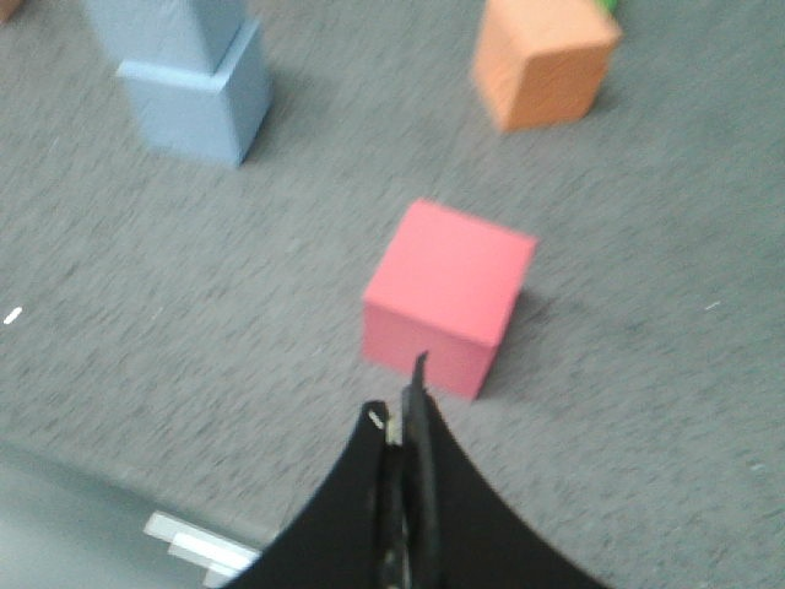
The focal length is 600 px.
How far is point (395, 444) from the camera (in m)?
0.10
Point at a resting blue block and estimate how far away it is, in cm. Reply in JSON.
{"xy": [198, 115], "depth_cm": 34.9}
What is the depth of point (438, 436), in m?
0.10
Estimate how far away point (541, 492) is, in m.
0.28
